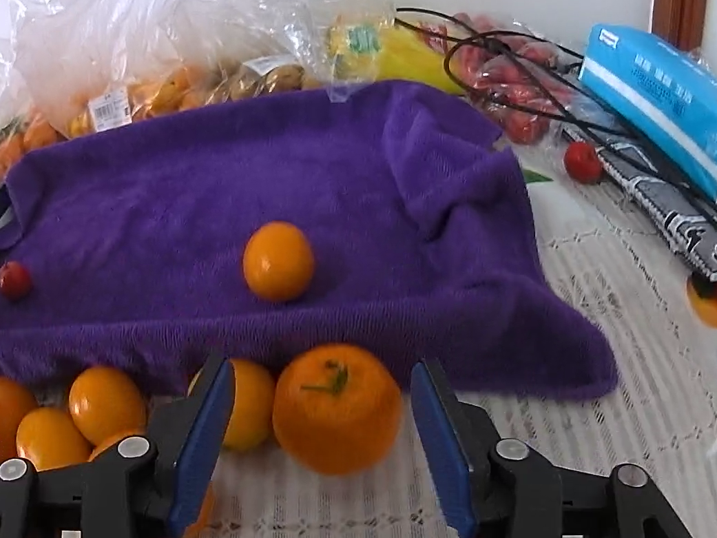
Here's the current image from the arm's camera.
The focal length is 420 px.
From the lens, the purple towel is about 9.8 in away.
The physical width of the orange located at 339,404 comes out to 1.6 in.
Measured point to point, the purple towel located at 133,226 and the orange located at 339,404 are 7.5 in apart.
